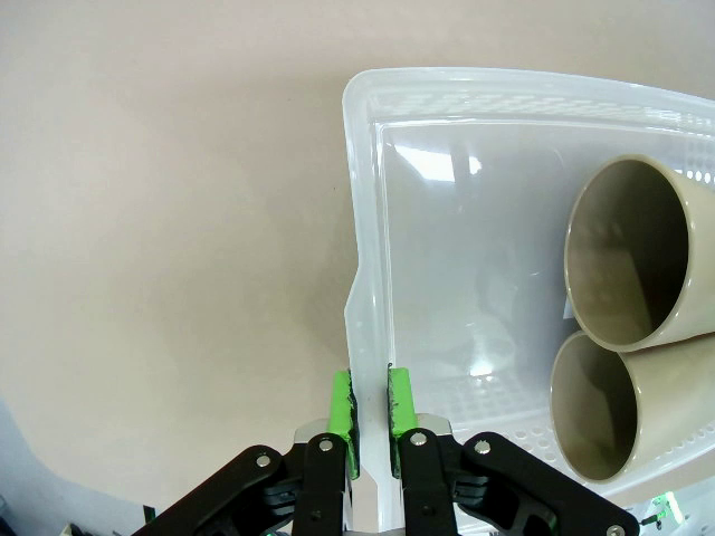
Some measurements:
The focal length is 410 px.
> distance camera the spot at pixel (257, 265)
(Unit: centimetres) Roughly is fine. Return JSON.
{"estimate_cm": 23}
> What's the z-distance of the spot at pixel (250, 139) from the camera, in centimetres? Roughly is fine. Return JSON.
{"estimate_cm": 21}
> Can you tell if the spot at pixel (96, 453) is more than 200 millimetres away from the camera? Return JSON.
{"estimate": true}
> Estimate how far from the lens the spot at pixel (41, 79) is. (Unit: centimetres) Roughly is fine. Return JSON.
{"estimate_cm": 19}
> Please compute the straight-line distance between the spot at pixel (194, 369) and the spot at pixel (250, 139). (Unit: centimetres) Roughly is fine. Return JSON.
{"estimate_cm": 16}
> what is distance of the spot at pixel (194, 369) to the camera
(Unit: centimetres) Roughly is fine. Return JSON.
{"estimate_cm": 26}
